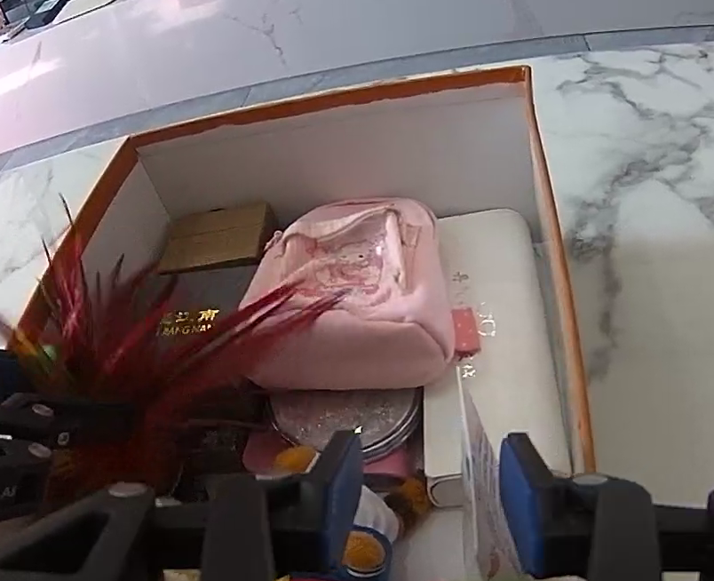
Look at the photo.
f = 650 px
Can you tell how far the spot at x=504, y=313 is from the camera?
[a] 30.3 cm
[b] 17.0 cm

[a] 30.3 cm

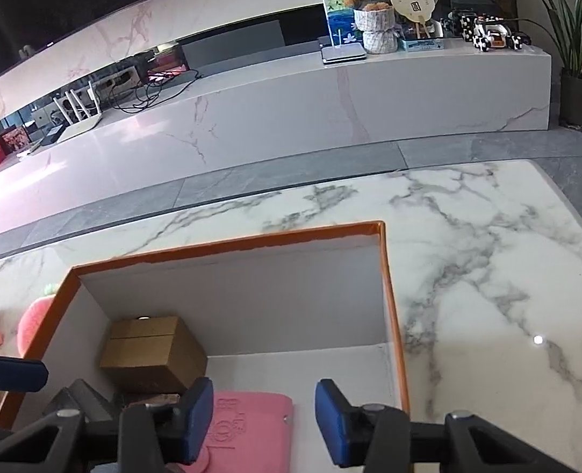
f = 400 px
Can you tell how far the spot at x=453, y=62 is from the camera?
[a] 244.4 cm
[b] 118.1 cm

[b] 118.1 cm

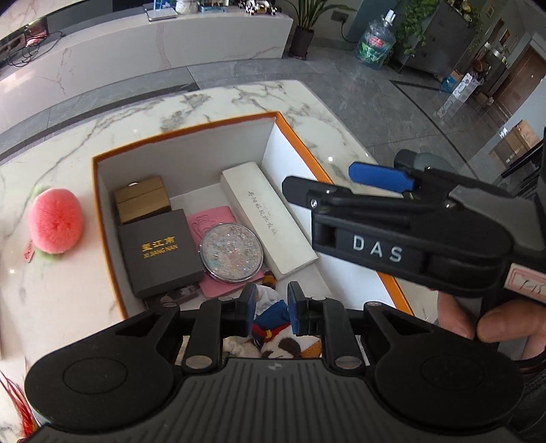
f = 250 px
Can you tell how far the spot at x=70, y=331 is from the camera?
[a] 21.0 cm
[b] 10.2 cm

[a] 21.0 cm

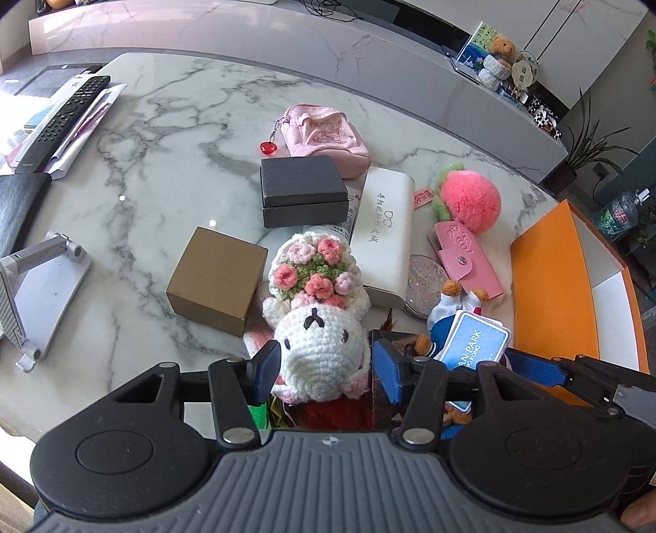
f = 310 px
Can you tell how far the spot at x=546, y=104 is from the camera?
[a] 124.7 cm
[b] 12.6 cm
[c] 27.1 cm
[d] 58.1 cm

[a] 124.7 cm

